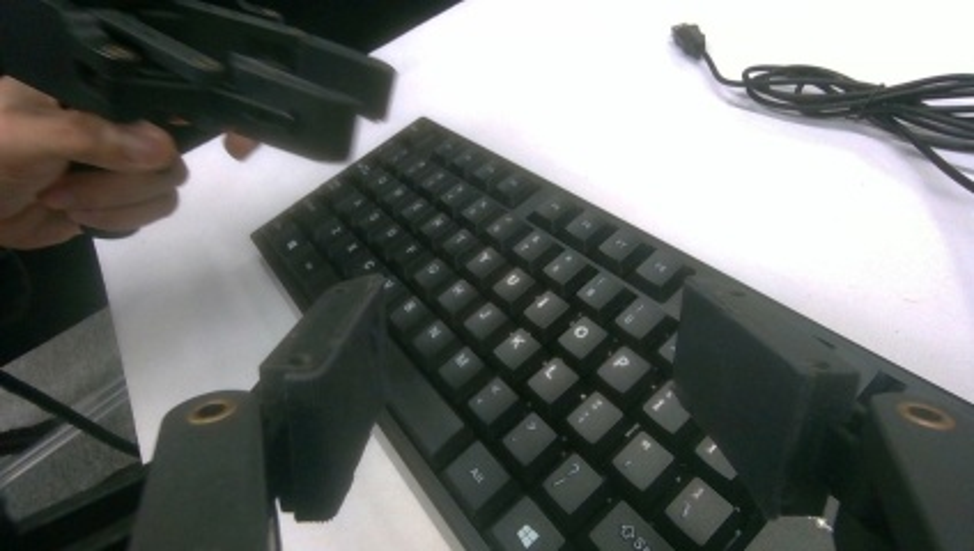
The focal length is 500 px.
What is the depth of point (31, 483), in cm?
104.3
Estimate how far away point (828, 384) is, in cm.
6.5
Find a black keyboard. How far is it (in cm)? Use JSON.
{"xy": [557, 451], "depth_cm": 15.5}
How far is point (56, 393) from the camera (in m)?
1.197
